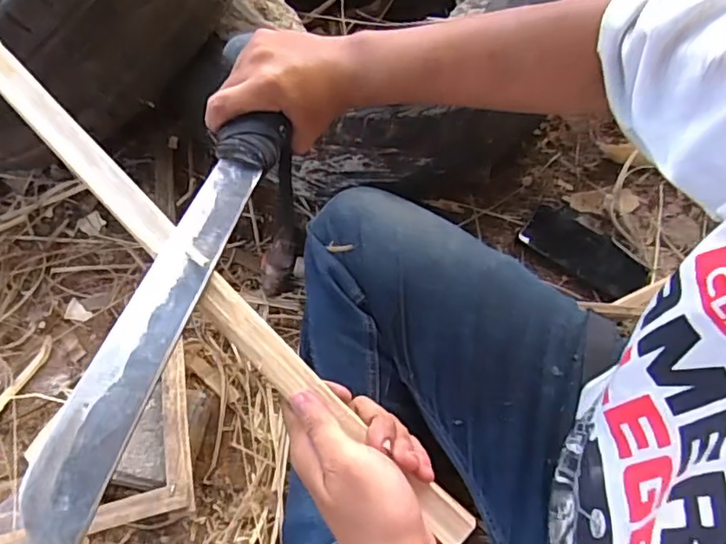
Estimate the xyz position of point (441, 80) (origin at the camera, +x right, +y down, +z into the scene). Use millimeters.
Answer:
(58, -145, 428)

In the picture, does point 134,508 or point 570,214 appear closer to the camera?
point 134,508

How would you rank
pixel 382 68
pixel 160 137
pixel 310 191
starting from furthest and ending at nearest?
pixel 160 137 → pixel 310 191 → pixel 382 68

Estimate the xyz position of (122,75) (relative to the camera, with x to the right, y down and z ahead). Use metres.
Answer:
(-0.250, -0.204, 0.565)

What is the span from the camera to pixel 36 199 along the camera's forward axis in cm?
70.5

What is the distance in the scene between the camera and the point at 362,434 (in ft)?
1.129

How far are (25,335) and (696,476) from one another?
669 millimetres

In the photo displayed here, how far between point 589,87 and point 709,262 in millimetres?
186

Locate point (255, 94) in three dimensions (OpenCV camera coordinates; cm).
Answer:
(-7.6, -12.5, 39.0)

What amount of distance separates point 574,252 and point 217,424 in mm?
509

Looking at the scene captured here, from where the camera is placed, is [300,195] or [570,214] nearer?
[300,195]

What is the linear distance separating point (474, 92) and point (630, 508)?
30.2cm

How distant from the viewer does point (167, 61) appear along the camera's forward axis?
1.970 ft

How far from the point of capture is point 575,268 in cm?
76.2

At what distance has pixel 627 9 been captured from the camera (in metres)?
0.390

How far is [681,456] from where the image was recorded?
330mm

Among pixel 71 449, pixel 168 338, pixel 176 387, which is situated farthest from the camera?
pixel 176 387

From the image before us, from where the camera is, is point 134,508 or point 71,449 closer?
point 71,449

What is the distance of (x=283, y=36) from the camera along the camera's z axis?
16.88 inches

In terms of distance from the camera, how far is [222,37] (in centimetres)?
63.4

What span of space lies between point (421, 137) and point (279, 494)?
40.2 cm

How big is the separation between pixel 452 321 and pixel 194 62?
0.407 m

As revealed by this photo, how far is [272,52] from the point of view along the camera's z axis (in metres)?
0.401
